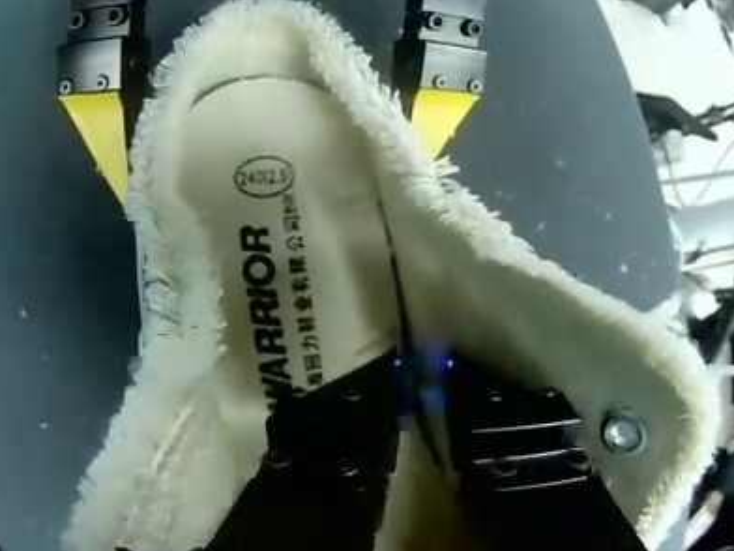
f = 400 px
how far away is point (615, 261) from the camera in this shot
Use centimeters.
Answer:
18.1 cm
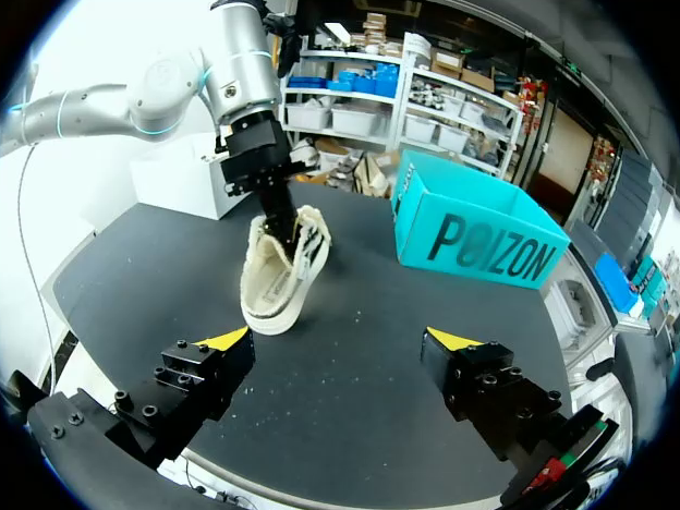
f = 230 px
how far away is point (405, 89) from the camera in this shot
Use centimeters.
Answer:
164.7 cm
